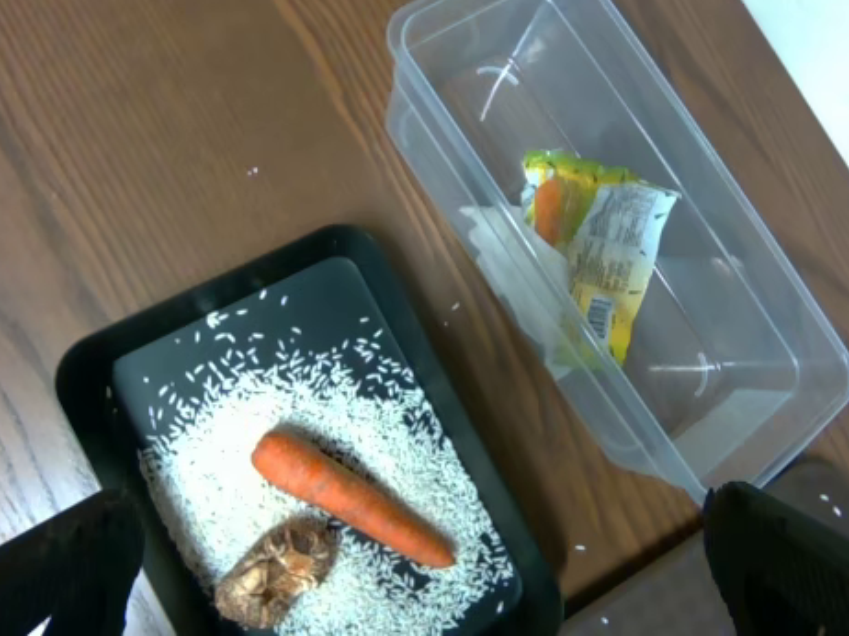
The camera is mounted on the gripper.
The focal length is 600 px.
**Question:** The camera is staying still. Which way should the black tray at (113, 442) move so it's centred from side to side in the photo?
**Answer:** right

**Question:** In the picture, would the carrot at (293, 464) be moved right or left to get to the black tray at (113, 442)?
**Answer:** left

**Question:** Is the width of the carrot larger than 4 cm?
**Answer:** no

